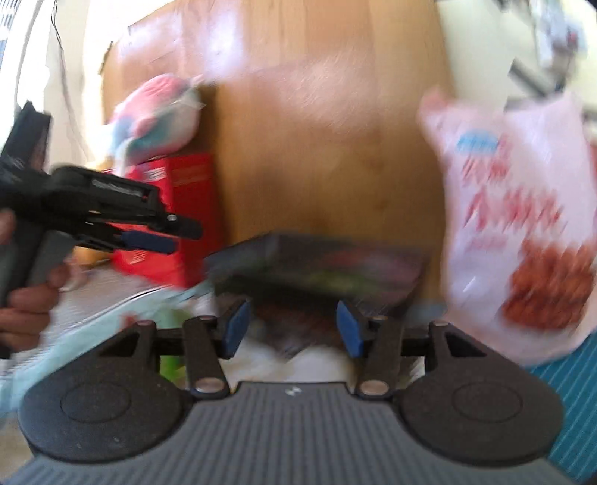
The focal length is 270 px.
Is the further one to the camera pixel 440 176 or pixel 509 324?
pixel 440 176

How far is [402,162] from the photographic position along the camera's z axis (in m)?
0.303

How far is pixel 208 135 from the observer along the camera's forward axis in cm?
42.1

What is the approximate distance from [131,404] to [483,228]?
230 mm

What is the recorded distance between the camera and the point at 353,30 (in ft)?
0.871

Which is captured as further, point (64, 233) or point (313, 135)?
point (313, 135)

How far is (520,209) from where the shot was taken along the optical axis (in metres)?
0.158

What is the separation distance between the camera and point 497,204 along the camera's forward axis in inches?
6.67

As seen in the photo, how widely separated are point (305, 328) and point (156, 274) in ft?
0.979

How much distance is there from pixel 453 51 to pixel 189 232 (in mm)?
352

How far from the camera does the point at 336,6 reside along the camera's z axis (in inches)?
10.31

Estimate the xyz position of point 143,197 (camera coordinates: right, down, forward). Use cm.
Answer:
(-10.3, -2.9, 17.3)

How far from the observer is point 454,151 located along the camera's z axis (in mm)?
192

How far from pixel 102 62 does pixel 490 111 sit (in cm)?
83.9

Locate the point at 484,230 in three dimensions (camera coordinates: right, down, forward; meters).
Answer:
(0.149, -0.007, 0.178)

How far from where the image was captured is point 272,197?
0.408m

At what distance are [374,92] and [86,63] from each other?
0.844 meters

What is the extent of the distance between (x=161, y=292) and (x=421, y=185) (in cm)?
36.7

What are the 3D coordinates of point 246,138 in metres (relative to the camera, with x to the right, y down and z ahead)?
(-0.067, -0.151, 0.391)

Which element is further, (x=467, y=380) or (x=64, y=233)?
(x=64, y=233)

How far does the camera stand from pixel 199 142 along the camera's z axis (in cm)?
43.4

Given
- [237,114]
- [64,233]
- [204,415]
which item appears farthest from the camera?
[237,114]

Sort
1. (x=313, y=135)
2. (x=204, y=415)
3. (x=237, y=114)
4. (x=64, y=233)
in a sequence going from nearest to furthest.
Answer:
(x=204, y=415), (x=64, y=233), (x=313, y=135), (x=237, y=114)
